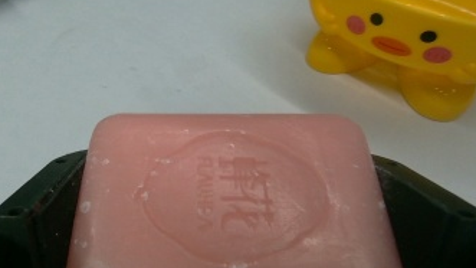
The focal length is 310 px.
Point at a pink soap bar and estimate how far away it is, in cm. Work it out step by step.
Location: (232, 225)
Edges: (77, 215), (388, 217)
Size in pixels = sqrt((388 - 77)**2 + (217 - 215)**2) = 311 px
Physical size ~ 7.4 cm
Distance from the camera = focal length * physical size / size in pixels = 310 * 7.4 / 311 = 7.4 cm
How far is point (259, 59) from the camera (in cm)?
19.6
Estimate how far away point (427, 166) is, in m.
0.148
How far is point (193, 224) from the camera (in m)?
0.071
